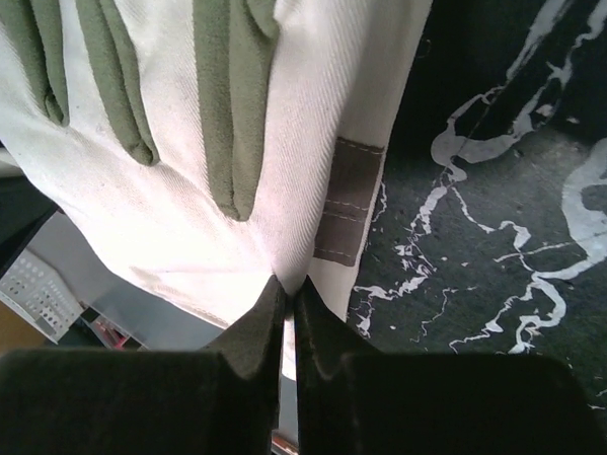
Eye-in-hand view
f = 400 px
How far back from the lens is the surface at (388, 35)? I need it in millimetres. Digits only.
108
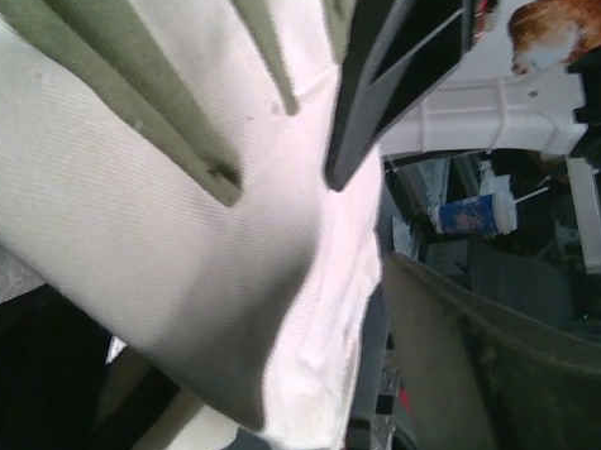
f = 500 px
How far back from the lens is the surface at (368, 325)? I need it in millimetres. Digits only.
808
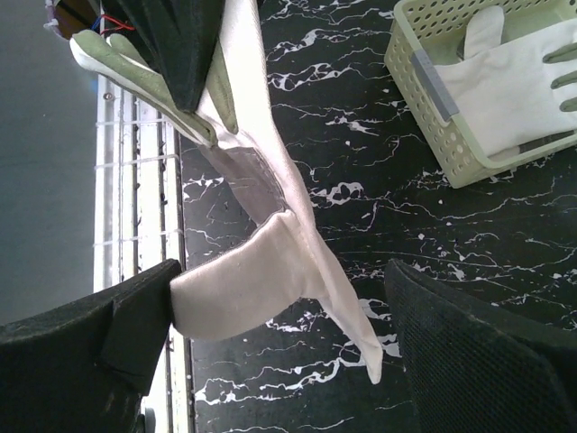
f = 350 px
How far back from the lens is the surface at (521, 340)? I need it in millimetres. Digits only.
66
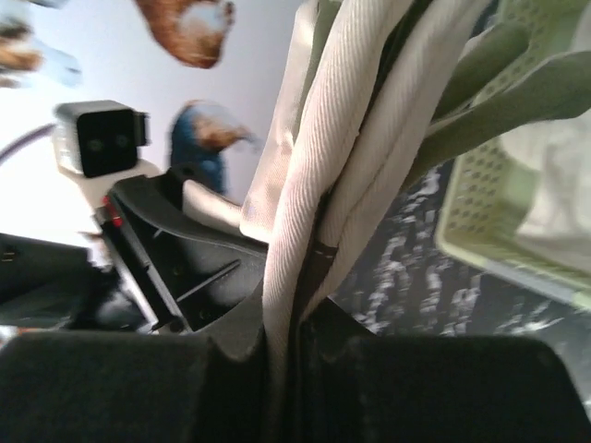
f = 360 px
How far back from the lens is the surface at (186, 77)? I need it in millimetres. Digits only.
612
